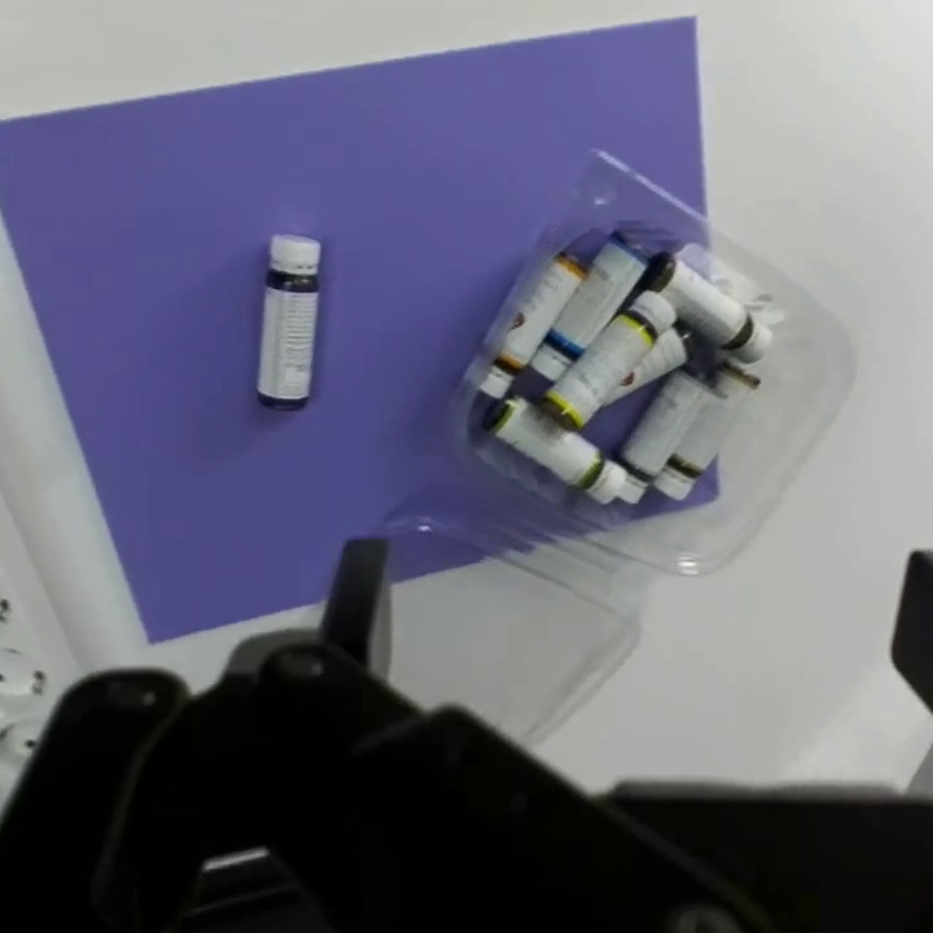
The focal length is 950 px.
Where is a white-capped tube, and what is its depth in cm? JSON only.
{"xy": [515, 423], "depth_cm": 47.5}
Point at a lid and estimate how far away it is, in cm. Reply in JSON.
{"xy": [296, 250], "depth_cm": 42.4}
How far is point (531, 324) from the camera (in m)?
0.460
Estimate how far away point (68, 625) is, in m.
0.484
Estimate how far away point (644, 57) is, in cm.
44.8
